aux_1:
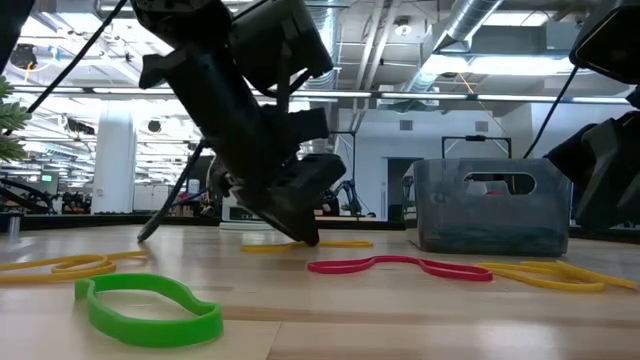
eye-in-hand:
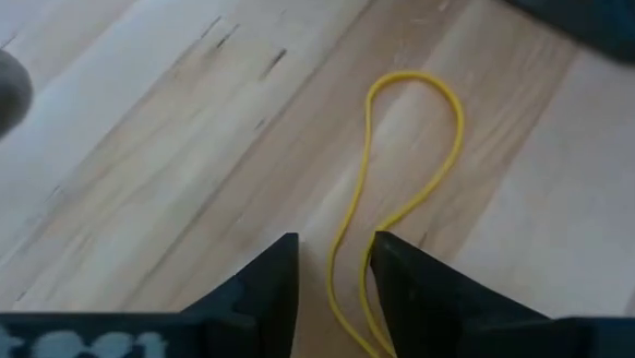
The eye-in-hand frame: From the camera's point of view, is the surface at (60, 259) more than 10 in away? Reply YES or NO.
NO
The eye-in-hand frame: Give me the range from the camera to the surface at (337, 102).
4.7 in
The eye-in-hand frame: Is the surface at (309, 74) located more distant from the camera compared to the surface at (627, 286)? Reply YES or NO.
YES
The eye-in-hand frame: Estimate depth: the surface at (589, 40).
4.5 in
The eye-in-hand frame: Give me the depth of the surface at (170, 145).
4.8 in
